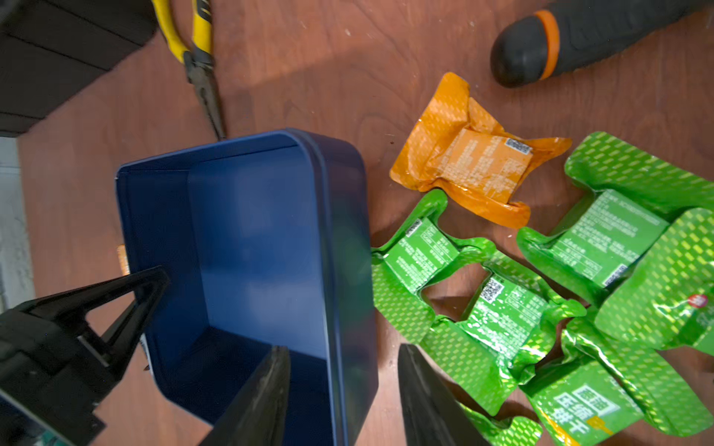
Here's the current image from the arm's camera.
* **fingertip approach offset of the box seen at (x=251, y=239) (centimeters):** 13.5
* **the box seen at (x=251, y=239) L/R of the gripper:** left
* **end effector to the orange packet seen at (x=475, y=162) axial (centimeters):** 8.9
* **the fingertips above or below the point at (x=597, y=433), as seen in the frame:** above
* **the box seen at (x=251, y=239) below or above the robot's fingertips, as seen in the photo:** above
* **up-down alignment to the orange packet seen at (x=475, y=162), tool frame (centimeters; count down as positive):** -4.9
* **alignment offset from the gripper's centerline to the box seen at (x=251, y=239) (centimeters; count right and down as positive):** -9.0, 2.9
